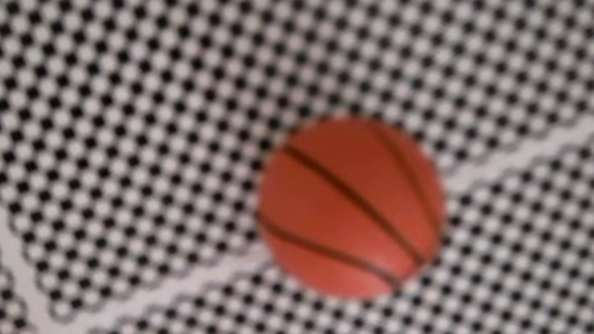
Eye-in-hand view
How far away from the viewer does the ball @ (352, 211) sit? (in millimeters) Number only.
117
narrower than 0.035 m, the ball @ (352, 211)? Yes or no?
no
